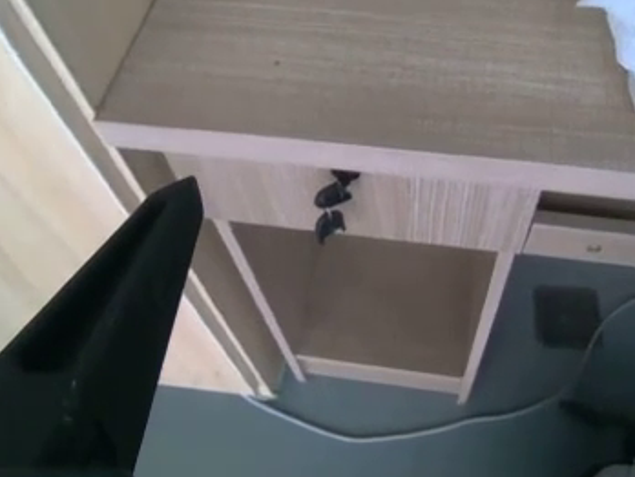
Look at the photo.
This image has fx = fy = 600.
Camera distance of pixel <318, 180>, in centimeters? Leave out the unit.
44.8
camera to pixel <542, 2> distance pls
Report lengths in centimeters. Leave out the unit.
43.7
Say the depth of pixel <354, 300>. Report lengths in centimeters. Leave out the unit.
95.8
What is the distance between the camera and pixel <216, 99>, in centimeters? Leave out the unit.
41.7
Work out how far pixel <318, 180> is from pixel <542, 2>. Report lengths in centimeters. Leave out the unit.
21.9
Check whether the distance from the camera to pixel <241, 119> exceeds 90 centimeters. Return a boolean.
False
